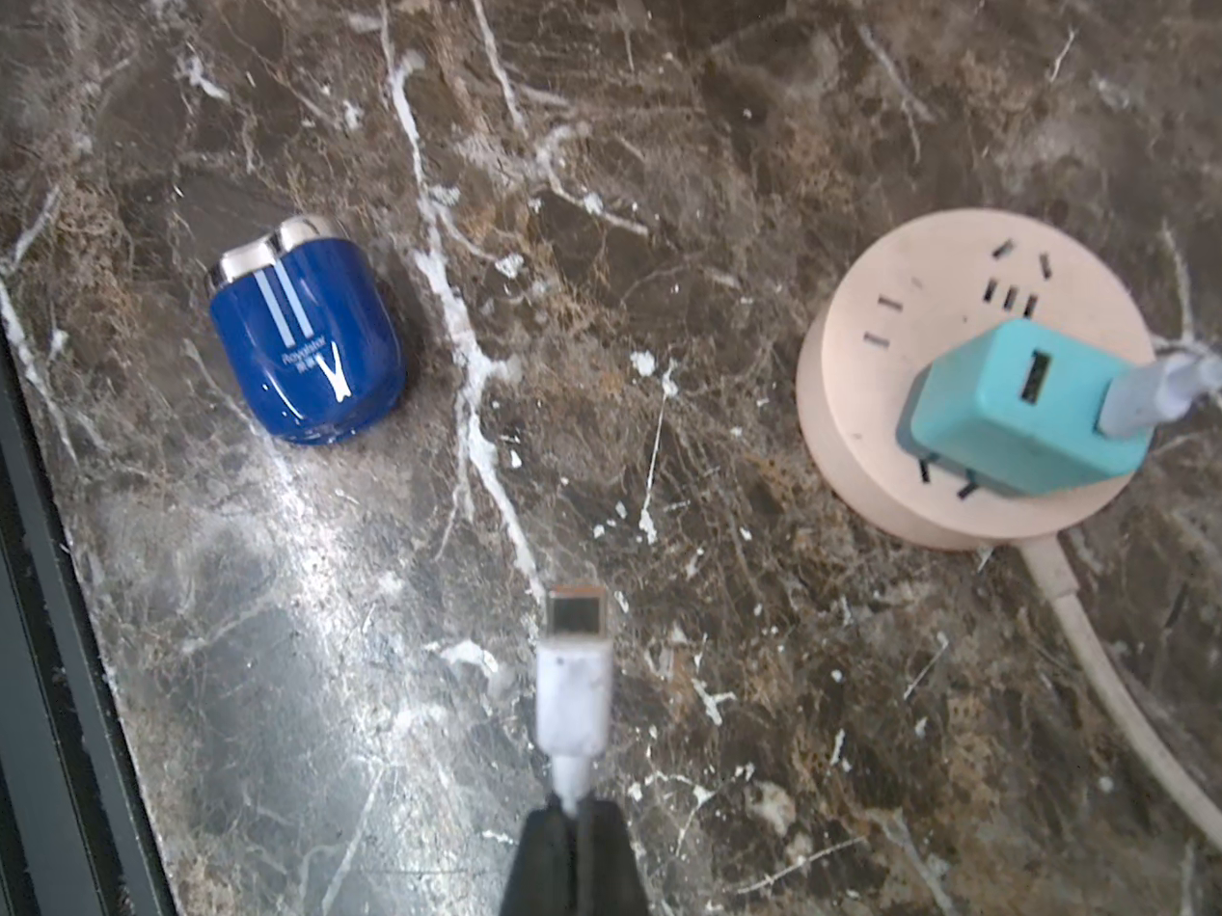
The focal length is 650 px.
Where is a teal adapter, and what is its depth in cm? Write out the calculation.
Pixel: (1002, 410)
Edges: (1000, 490), (1066, 336)
Apparent size = √((1066 − 1000)² + (490 − 336)²) = 168 px
Actual size ≈ 4.2 cm
Distance from the camera = focal length × actual size ÷ apparent size = 650 × 4.2 ÷ 168 = 16.2 cm
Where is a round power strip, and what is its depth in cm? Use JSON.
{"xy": [957, 273], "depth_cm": 20.8}
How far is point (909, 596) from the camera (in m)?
0.22
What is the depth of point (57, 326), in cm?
25.7
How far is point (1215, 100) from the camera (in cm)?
24.5
